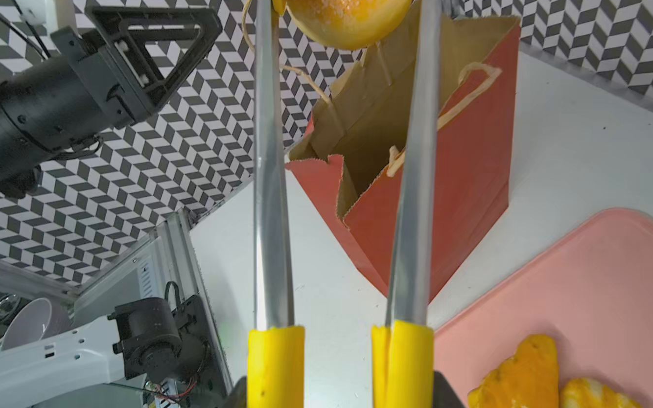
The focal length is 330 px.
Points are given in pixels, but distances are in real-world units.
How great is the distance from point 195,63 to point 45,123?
0.365 feet

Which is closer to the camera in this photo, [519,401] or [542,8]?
[519,401]

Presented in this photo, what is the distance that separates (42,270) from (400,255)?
783 millimetres

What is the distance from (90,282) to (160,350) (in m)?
0.39

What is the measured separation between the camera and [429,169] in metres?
0.09

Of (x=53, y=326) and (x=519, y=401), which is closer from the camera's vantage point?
(x=519, y=401)

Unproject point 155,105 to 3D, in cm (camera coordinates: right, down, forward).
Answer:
(-11.1, -6.0, 20.8)

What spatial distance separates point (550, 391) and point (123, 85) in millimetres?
443

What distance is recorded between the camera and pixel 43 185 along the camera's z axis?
1.711ft

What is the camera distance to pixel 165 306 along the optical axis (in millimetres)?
440

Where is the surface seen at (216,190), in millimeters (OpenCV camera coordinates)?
(-240, -28, 703)

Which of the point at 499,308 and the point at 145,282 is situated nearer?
the point at 499,308

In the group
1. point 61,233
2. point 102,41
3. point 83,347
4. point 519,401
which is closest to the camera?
point 102,41

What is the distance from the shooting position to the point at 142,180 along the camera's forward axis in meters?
0.61

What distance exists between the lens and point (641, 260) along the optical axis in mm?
391

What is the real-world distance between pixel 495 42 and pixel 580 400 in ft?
1.07

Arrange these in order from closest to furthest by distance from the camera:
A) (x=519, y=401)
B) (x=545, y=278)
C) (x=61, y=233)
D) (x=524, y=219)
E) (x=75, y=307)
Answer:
(x=519, y=401)
(x=545, y=278)
(x=524, y=219)
(x=61, y=233)
(x=75, y=307)

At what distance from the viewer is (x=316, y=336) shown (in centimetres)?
46.5

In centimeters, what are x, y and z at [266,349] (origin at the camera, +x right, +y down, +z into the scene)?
(-1.4, 3.1, 7.5)

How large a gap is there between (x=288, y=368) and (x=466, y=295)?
1.338 feet

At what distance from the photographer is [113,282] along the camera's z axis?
648 mm

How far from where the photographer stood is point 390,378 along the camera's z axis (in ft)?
0.24

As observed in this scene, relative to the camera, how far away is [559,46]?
54.4cm
